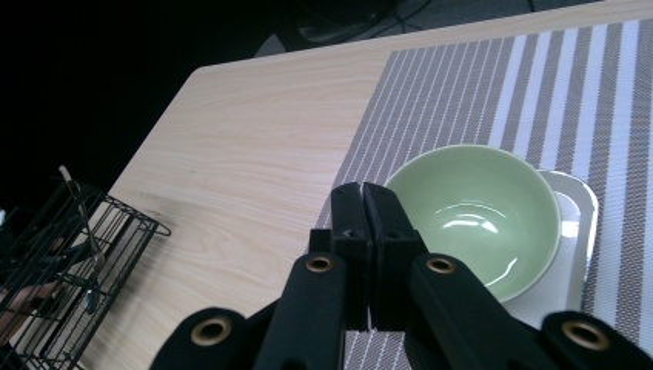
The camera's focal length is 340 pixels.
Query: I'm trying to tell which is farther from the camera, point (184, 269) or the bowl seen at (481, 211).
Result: point (184, 269)
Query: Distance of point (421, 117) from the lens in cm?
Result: 37.3 centimeters
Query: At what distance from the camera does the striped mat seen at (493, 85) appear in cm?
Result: 35.0 centimeters
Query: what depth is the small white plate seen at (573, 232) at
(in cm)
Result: 24.5 centimeters
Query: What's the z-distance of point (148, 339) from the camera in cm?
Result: 39.6 centimeters
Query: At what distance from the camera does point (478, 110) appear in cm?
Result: 34.2 centimeters
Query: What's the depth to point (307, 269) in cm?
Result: 6.9 centimeters
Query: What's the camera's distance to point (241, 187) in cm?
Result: 46.1 centimeters
